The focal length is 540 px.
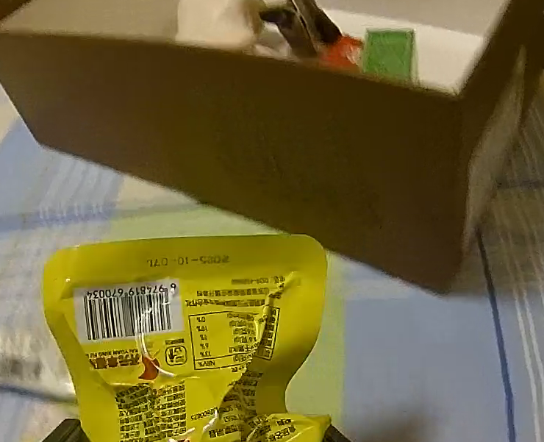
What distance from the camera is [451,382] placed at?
23.0 centimetres

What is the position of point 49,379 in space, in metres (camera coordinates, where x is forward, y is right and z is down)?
(0.254, -0.112, 0.079)

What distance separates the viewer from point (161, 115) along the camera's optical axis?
290mm

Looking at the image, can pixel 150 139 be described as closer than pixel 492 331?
No

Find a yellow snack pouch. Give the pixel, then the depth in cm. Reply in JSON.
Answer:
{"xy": [190, 379], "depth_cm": 12.2}

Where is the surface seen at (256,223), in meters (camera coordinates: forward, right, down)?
(0.320, -0.009, 0.001)

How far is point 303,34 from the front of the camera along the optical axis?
40.0 cm

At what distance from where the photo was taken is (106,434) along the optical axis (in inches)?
4.51

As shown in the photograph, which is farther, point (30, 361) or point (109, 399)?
point (30, 361)

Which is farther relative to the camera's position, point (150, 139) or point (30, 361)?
point (150, 139)

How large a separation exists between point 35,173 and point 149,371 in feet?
1.08

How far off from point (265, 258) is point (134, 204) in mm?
234

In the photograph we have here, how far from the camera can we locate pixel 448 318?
0.832ft

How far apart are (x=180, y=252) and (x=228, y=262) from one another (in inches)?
0.48

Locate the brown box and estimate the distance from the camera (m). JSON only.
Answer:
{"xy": [271, 144], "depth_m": 0.255}

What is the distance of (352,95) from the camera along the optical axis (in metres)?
0.20

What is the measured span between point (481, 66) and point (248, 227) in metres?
0.17

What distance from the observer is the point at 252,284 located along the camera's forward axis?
0.13m

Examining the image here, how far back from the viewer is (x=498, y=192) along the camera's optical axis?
0.30 meters
